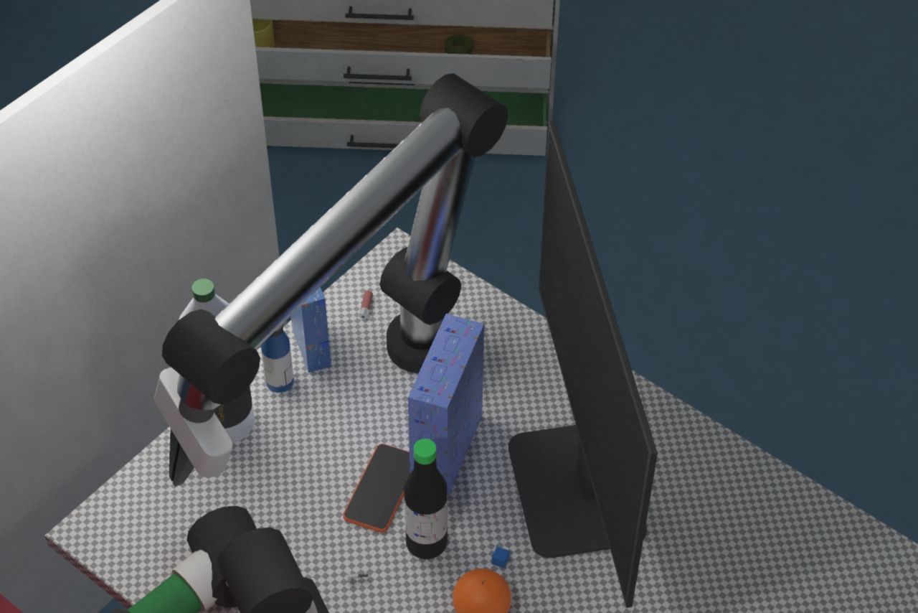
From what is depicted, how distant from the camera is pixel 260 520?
2.42 metres

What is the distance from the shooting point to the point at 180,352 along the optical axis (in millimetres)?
2069

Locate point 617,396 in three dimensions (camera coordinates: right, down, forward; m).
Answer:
(0.196, 0.111, 2.049)

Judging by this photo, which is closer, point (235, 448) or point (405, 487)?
point (405, 487)

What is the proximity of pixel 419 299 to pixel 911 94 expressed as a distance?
7.350ft

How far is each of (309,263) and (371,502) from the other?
44.7 cm

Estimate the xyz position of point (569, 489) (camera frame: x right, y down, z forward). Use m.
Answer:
(0.163, 0.269, 2.444)

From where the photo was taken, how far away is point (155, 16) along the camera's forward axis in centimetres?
252.1

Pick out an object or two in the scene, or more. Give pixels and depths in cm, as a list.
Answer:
- bottle [425, 504]: 227.1 cm
- monitor [595, 402]: 219.5 cm

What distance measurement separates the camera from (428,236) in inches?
95.50

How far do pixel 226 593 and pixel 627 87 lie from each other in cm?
247.3

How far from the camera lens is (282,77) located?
396.6 cm

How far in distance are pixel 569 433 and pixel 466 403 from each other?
0.20 m

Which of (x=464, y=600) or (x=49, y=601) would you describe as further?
(x=49, y=601)

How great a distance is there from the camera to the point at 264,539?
2.05 metres

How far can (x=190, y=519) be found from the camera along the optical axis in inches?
95.23

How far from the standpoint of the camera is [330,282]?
12.605ft

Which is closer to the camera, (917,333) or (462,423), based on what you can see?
(462,423)
